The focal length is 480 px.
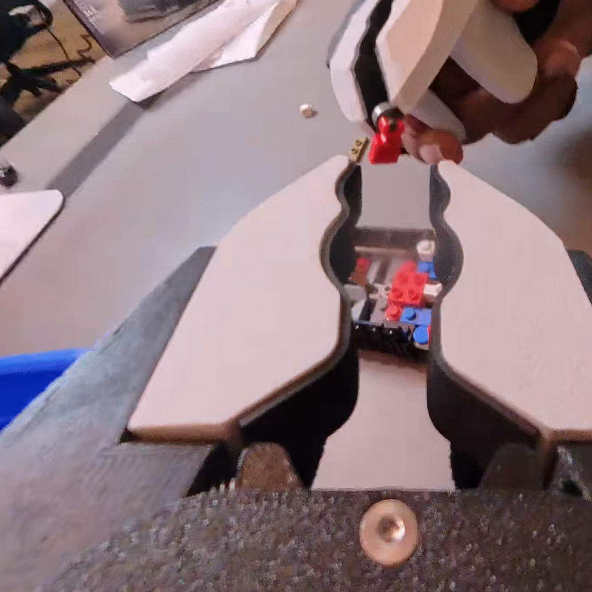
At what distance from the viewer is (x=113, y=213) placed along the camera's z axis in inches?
15.99

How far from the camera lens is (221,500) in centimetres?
5.9

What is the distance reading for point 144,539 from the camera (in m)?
0.058

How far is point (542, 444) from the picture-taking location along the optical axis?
0.062 metres

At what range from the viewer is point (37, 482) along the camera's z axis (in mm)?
69

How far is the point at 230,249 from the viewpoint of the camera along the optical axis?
0.097m

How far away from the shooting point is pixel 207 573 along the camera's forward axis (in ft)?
0.180

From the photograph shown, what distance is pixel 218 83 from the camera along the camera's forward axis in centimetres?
46.7

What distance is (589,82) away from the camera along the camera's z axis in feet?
0.819
